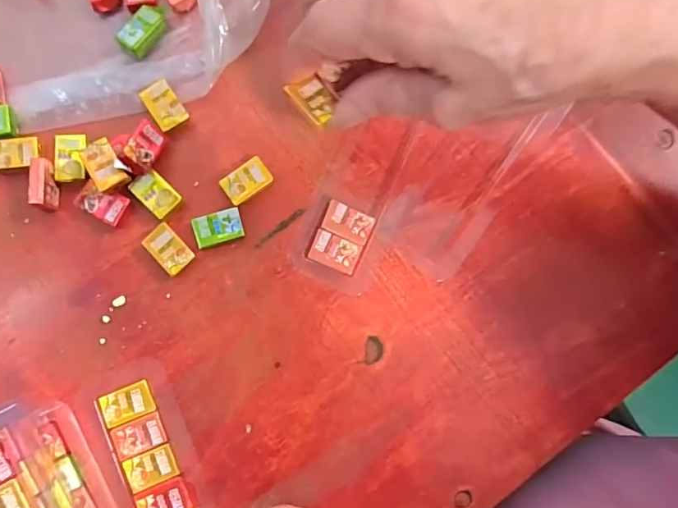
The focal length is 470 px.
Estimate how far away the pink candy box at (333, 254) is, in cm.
25.5
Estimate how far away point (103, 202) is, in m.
0.249
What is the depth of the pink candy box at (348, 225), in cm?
25.7
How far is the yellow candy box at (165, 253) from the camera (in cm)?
25.4
